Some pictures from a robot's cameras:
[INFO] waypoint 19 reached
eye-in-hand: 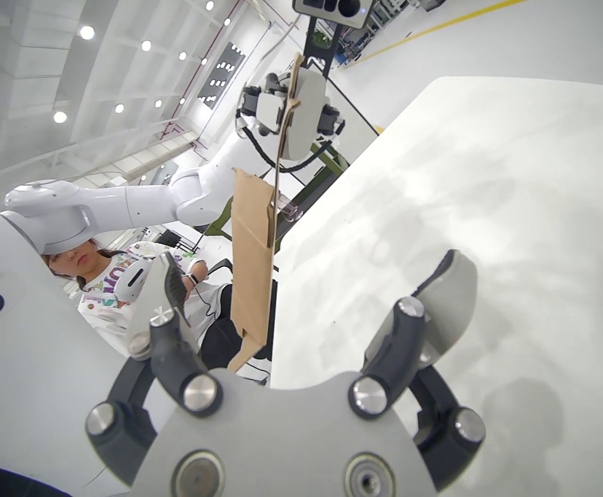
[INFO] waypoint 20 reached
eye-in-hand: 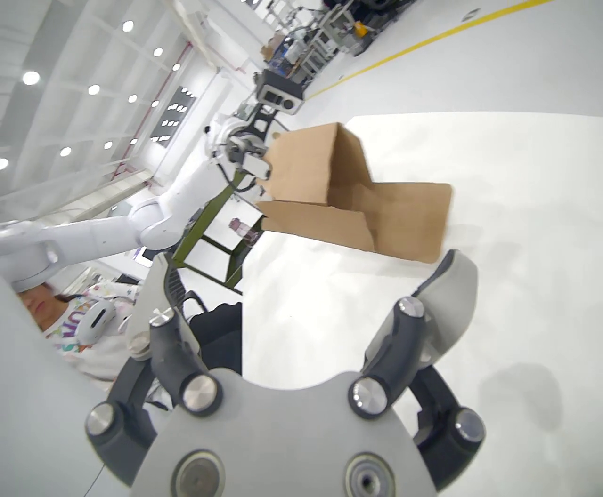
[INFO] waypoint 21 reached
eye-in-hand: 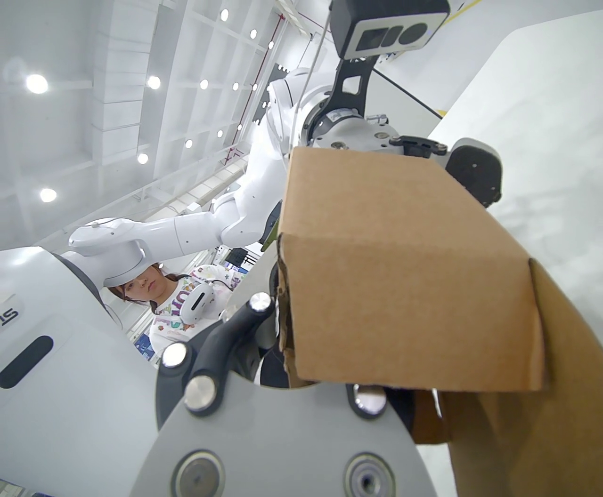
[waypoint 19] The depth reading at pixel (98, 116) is 417 cm.
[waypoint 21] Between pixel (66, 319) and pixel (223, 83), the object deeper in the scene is pixel (223, 83).
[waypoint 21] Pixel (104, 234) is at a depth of 42 cm.
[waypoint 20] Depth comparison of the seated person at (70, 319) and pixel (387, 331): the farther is the seated person at (70, 319).
